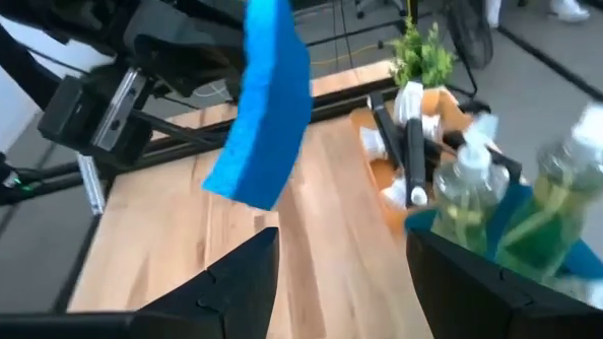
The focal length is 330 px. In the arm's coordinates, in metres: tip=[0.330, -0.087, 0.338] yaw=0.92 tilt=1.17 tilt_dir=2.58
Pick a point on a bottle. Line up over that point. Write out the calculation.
Bottle: at (469, 182)
Going straight down, the gripper lands: below the image
Gap right in the image ≈ 0.096 m
Gap up in the image ≈ 0.143 m
Image right, in the arm's axes = (cos(yaw), sin(yaw)) = (cos(0.92), sin(0.92)) = (0.606, 0.796)
Image up, in the arm's axes = (-sin(yaw), cos(yaw)) = (-0.796, 0.606)
Move = gap right · image right + gap up · image up = 0.096 · (0.606, 0.796) + 0.143 · (-0.796, 0.606) = (-0.056, 0.163) m
Target = tip + move = (0.330, -0.087) + (-0.056, 0.163) = (0.274, 0.076) m
Distance to move = √((-0.056)² + 0.163²) = 0.172 m
Lined up before the move (within 0.02 m)? 0.172 ≥ 0.02, so no
